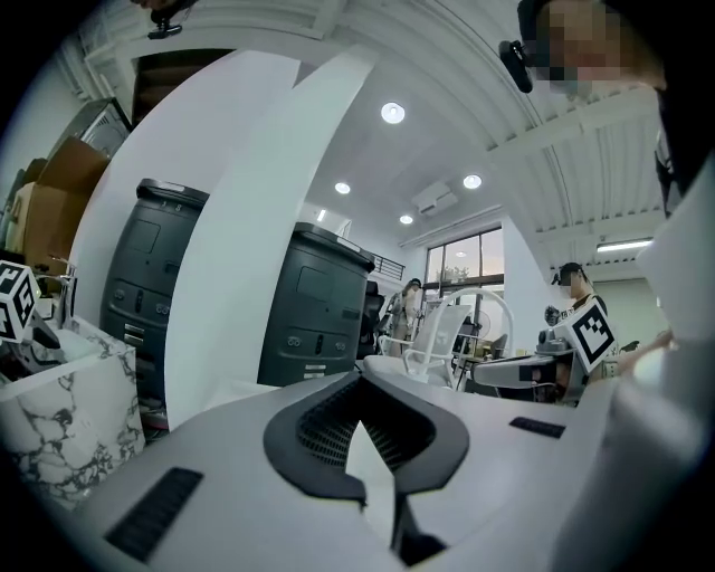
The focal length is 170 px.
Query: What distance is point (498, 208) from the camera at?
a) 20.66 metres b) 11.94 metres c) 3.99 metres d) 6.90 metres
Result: c
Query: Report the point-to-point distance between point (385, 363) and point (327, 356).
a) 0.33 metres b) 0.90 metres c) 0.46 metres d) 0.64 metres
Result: c
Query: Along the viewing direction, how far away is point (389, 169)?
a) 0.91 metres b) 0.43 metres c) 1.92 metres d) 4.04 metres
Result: d
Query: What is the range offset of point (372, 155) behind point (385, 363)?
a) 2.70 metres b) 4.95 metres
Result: a
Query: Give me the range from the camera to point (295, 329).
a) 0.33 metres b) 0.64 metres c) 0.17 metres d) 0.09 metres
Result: b
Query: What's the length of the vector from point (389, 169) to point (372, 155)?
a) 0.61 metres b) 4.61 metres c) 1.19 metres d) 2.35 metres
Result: a
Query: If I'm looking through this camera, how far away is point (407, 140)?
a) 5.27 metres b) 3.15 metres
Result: b
